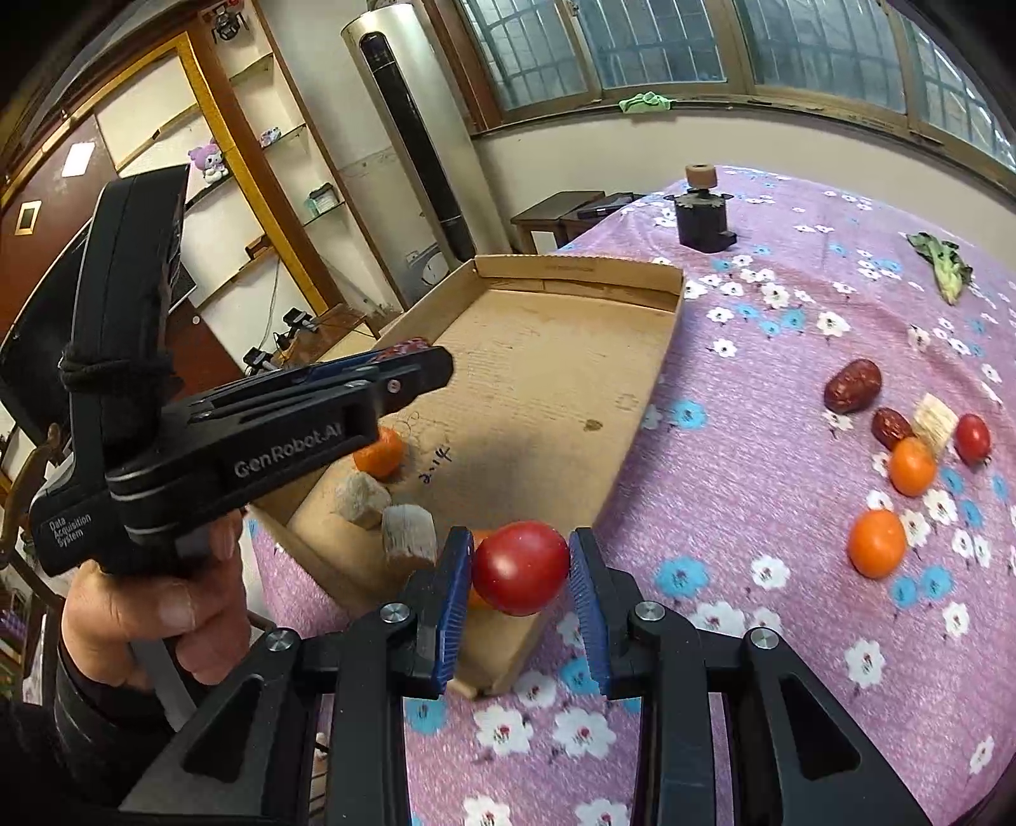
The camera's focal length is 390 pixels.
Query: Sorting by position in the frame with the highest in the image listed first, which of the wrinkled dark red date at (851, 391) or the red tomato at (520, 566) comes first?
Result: the wrinkled dark red date
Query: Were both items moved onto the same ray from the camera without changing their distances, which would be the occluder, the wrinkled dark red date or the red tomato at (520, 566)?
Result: the red tomato
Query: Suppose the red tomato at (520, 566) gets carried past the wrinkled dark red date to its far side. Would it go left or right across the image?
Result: right
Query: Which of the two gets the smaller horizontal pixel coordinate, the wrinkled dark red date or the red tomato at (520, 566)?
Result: the red tomato
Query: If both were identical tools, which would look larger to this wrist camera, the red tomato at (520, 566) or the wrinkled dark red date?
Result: the red tomato
